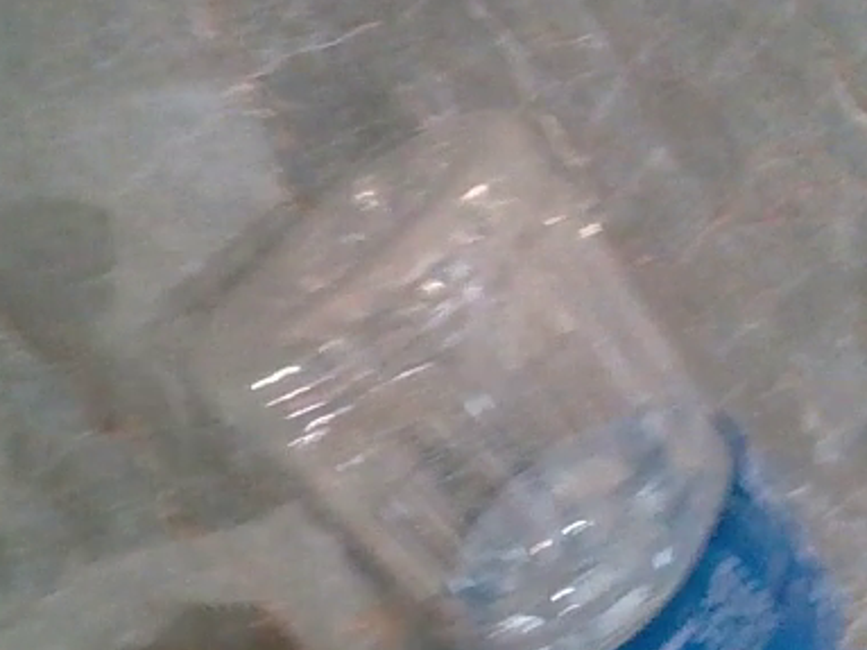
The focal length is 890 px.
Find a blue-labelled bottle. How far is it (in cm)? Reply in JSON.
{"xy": [447, 356], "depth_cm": 11.9}
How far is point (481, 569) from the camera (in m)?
0.133
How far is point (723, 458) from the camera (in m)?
0.148
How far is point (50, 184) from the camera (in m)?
0.153
